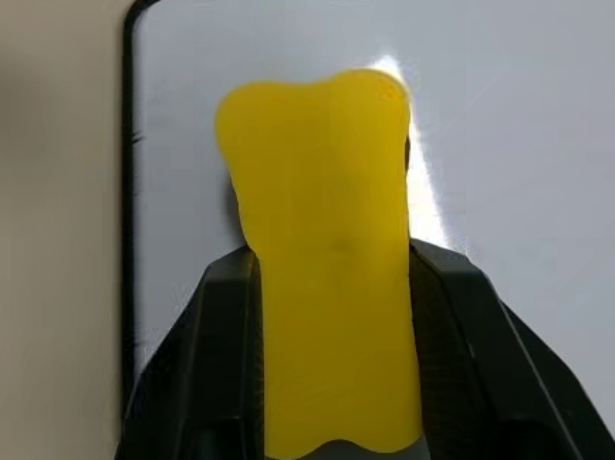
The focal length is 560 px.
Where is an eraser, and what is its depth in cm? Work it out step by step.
Location: (323, 244)
Opposite edges: (309, 83), (335, 438)
Size in the image = √((335 − 309)² + (438 − 83)²) = 356 px
Physical size ≈ 6.1 cm
Depth = focal length × physical size ÷ size in the image = 560 × 6.1 ÷ 356 = 9.6 cm
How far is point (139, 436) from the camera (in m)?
0.062
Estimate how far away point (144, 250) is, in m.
0.123
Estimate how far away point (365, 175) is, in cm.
9.6
